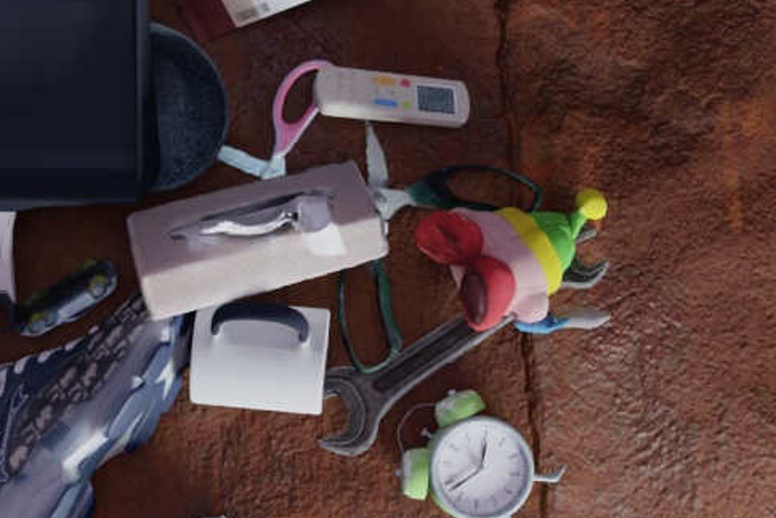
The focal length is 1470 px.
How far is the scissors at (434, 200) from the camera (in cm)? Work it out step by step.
Opposite edges: (447, 166), (375, 373)
Physical size across the view: about 17.0 cm
Apparent size = sqrt((447 - 375)^2 + (373 - 166)^2) = 219 px
Distance from the camera = focal length * physical size / apparent size = 1470 * 17.0 / 219 = 114.1 cm
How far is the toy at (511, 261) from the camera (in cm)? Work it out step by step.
Opposite edges: (423, 219), (602, 218)
Physical size across the view: about 13.5 cm
Apparent size = sqrt((602 - 423)^2 + (219 - 218)^2) = 179 px
Distance from the camera = focal length * physical size / apparent size = 1470 * 13.5 / 179 = 110.9 cm
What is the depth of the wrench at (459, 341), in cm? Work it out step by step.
Opposite edges: (320, 446), (579, 258)
Physical size across the view: about 24.7 cm
Apparent size = sqrt((579 - 320)^2 + (446 - 258)^2) = 320 px
Distance from the camera = focal length * physical size / apparent size = 1470 * 24.7 / 320 = 113.5 cm
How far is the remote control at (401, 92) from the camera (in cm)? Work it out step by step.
Opposite edges: (313, 88), (470, 108)
Physical size across the view: about 12.4 cm
Apparent size = sqrt((470 - 313)^2 + (108 - 88)^2) = 158 px
Distance from the camera = focal length * physical size / apparent size = 1470 * 12.4 / 158 = 115.4 cm
